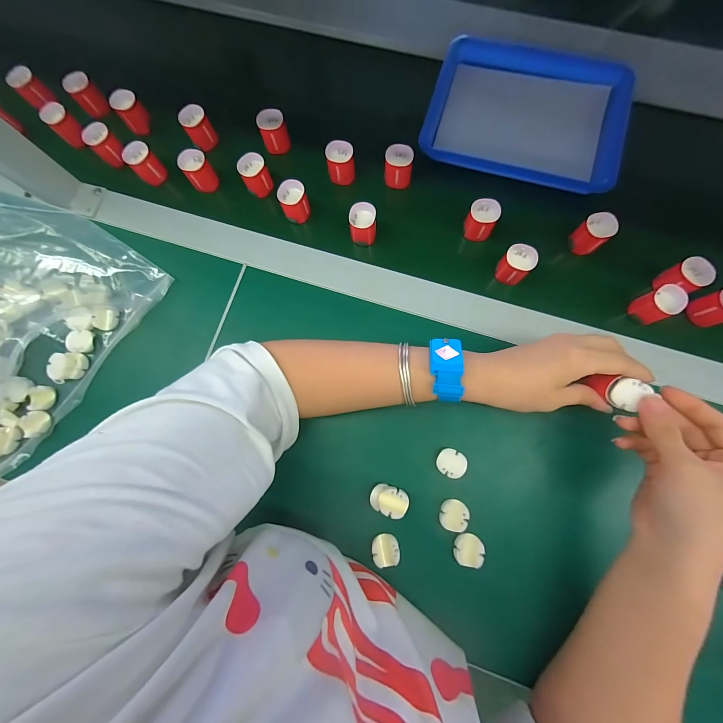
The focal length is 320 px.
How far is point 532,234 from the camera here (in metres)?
0.38

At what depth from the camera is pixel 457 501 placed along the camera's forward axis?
11.83 inches

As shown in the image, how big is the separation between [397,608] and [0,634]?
0.844 ft

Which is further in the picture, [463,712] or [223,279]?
[223,279]

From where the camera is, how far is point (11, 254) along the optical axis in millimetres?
383

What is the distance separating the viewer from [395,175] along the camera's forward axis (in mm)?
360

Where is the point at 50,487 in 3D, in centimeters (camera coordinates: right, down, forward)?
(-12.9, 5.2, 13.2)

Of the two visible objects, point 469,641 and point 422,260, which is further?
point 422,260

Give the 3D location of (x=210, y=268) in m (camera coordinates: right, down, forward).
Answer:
(-0.169, -0.104, 0.356)

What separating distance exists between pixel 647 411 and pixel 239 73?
131.0cm

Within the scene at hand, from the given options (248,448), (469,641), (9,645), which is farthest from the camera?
(469,641)

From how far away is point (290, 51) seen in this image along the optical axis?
92.9 cm

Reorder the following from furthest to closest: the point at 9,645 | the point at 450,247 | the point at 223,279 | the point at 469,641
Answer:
the point at 450,247 > the point at 223,279 > the point at 469,641 > the point at 9,645

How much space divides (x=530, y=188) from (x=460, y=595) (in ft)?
1.44

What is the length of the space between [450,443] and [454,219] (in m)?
0.27

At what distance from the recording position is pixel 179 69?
3.123 ft

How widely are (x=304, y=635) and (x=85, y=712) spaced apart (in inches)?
4.10

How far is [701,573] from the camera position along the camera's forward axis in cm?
20.9

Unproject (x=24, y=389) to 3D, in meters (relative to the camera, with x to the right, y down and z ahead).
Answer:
(-0.361, 0.030, 0.341)

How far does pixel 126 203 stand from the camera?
1.245 ft

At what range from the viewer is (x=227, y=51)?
3.060ft

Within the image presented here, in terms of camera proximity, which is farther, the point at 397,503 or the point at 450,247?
the point at 450,247

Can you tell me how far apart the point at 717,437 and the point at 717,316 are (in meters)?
0.15
